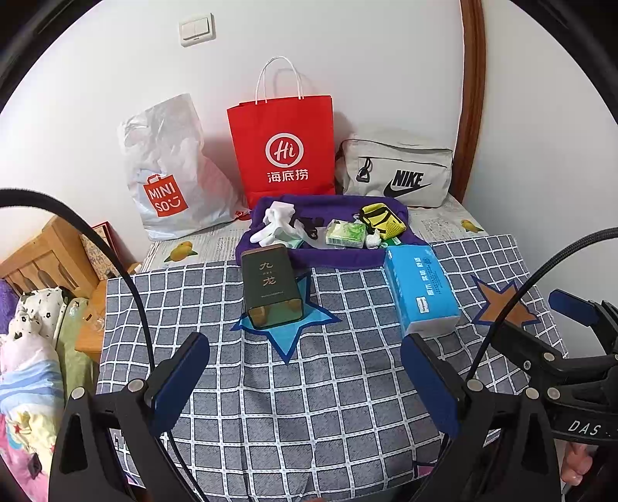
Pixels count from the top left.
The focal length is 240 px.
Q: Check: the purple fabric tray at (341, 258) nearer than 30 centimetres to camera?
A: no
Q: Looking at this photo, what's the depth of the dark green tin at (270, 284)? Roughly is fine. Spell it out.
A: thirty-four centimetres
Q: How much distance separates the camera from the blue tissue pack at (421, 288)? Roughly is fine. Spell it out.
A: thirty-three centimetres
